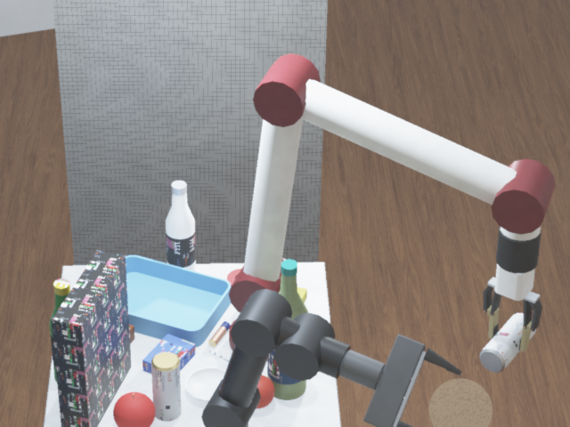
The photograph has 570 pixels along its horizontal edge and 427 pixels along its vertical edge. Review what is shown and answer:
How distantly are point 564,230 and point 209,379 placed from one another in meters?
2.221

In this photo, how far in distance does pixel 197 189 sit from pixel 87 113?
31.7cm

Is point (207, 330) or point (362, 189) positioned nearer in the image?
point (207, 330)

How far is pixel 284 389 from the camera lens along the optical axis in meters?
2.988

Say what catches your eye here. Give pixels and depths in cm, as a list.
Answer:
- bottle (180, 229): 321.2 cm
- can (166, 386): 289.5 cm

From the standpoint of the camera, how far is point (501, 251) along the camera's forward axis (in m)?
2.782

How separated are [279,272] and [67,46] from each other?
2.425ft

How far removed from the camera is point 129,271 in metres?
3.312

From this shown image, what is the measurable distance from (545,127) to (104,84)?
96.29 inches

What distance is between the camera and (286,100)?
2.725 m

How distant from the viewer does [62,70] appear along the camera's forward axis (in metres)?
3.390

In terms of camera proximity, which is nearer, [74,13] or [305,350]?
[305,350]

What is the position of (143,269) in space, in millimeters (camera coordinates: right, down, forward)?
(-298, 118, 3302)

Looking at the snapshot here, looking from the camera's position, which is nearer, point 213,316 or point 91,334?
point 91,334

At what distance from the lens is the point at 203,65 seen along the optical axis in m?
3.397

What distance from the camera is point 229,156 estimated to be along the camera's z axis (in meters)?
3.538

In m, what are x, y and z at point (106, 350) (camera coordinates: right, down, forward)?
(-0.332, 0.254, 2.905)

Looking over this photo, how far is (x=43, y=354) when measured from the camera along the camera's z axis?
14.649 ft
